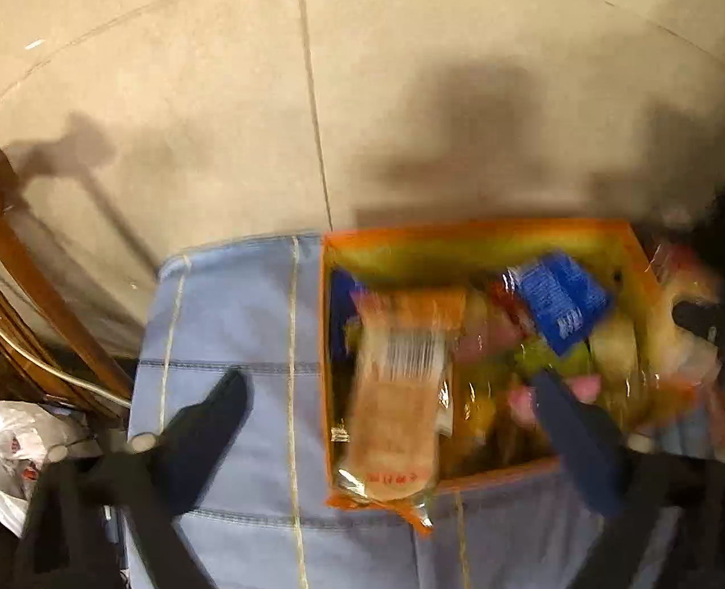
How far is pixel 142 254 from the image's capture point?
443 millimetres

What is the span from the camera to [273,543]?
0.220 metres

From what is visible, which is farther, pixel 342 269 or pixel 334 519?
pixel 342 269

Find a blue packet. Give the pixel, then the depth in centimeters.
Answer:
(561, 298), 30.9 centimeters

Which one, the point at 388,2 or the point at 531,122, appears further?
the point at 531,122

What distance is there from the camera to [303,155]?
12.85 inches

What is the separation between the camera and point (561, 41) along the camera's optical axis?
8.10 inches

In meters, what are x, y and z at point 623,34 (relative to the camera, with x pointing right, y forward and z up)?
(0.233, 0.181, 0.236)

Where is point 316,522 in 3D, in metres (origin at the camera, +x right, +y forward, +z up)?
(-0.039, 0.229, -0.178)

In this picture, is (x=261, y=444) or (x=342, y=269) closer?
(x=261, y=444)

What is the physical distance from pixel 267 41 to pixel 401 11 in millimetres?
109

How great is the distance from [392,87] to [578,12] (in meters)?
0.185

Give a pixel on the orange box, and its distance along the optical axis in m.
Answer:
(482, 235), 0.334 m

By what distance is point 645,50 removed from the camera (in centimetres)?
18.7

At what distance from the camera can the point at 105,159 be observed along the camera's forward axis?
29.7 cm

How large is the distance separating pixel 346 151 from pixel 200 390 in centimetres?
26.5

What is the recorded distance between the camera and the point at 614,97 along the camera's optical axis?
24.3cm

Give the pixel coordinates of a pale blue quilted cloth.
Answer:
(237, 309)

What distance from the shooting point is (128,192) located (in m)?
0.344

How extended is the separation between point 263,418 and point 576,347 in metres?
0.289
